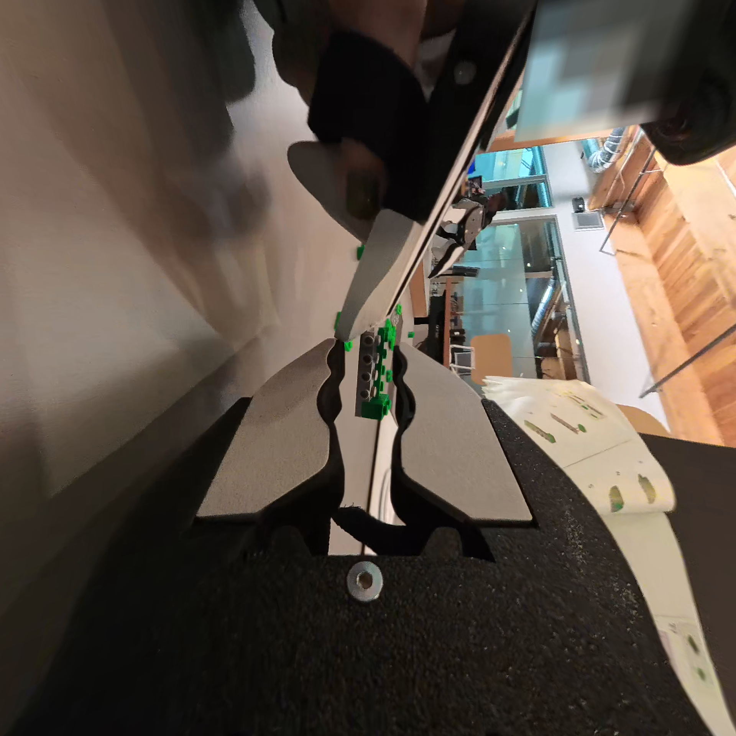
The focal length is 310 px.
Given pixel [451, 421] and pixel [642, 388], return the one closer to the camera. pixel [451, 421]
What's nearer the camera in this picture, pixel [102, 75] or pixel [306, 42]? pixel [102, 75]
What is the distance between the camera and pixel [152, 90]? 86mm
